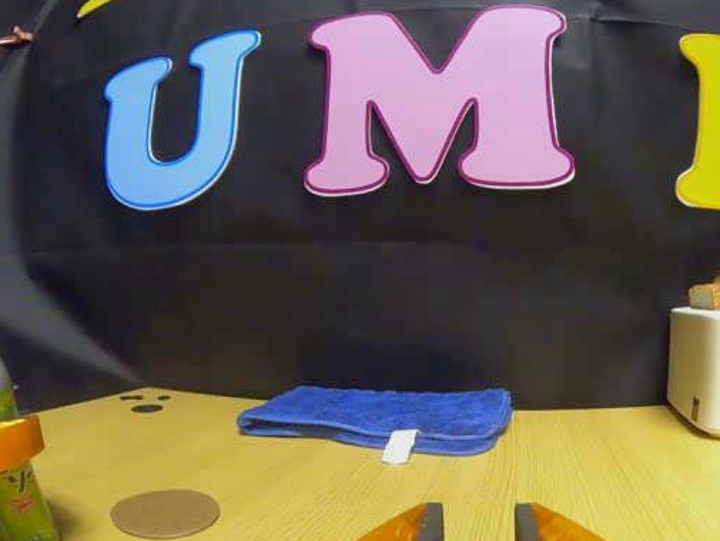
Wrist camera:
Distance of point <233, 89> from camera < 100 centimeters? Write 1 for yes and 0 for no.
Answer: 1
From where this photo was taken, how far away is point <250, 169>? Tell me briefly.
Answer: Depth: 70.4 centimeters.
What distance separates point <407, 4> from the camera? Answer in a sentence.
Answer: It's roughly 60.4 centimeters from the lens.
